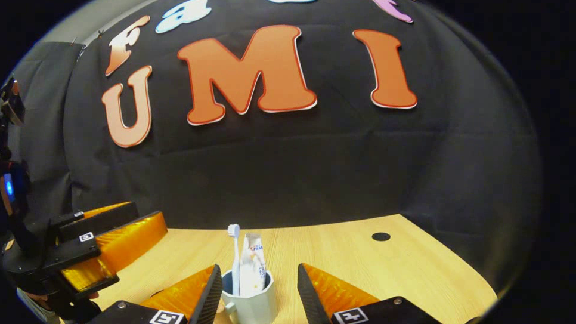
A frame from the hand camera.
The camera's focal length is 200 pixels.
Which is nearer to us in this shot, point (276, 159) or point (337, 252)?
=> point (337, 252)
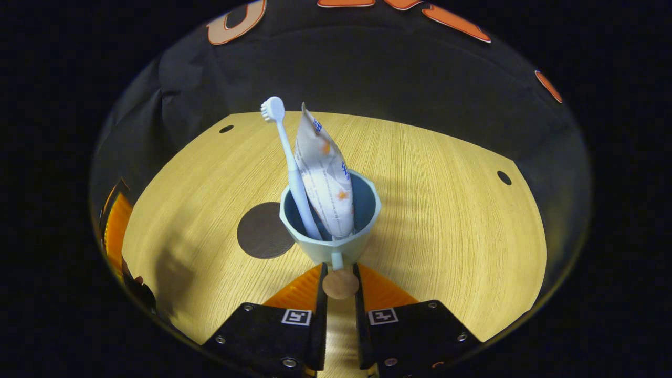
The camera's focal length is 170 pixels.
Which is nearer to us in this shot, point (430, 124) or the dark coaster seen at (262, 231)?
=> the dark coaster seen at (262, 231)
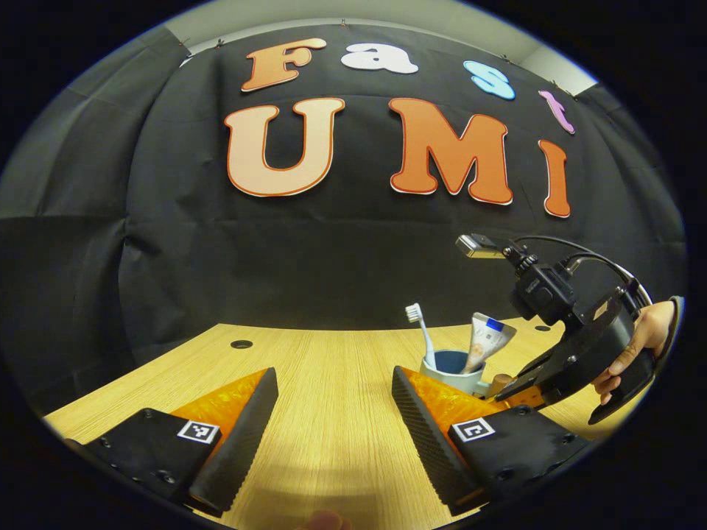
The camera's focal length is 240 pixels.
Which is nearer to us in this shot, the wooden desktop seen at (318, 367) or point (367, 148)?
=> the wooden desktop seen at (318, 367)
